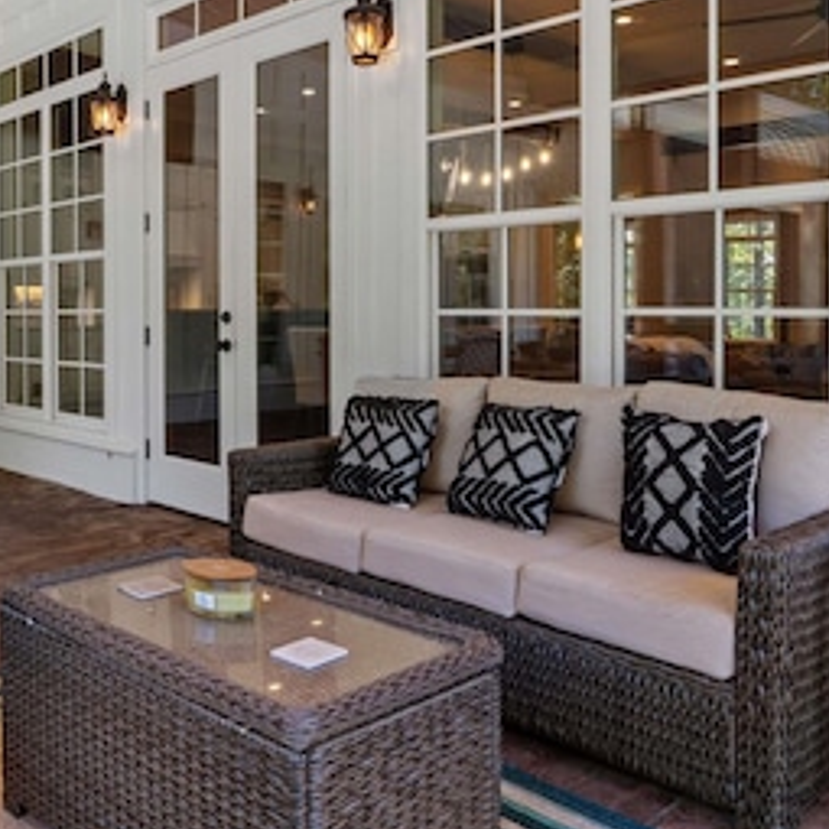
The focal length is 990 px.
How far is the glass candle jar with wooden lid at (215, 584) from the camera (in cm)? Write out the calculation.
Edge pixels: (183, 588), (258, 588)
Actual size ≈ 15.8 cm
Apparent size = 258 − 183 = 75 px
Distance from the camera = focal length × actual size ÷ apparent size = 990 × 15.8 ÷ 75 = 208.6 cm
